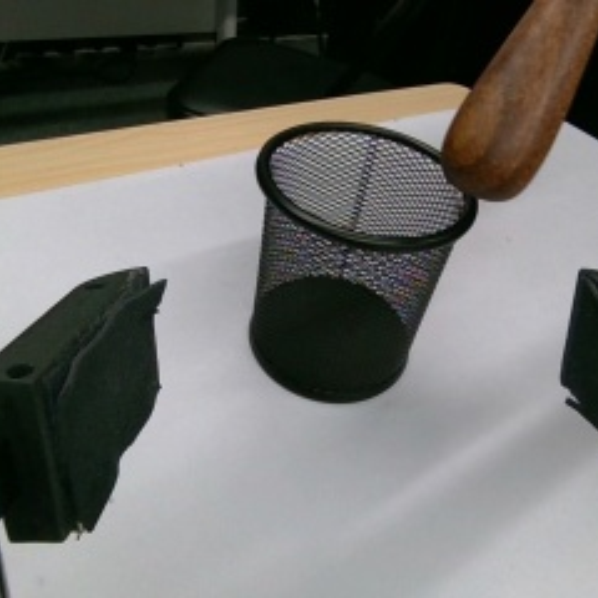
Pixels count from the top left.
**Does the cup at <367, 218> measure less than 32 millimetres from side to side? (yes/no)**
no

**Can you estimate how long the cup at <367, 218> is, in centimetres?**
12.9

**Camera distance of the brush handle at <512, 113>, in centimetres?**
15.6

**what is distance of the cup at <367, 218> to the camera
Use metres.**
0.276

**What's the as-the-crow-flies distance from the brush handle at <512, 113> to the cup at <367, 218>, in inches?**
4.9

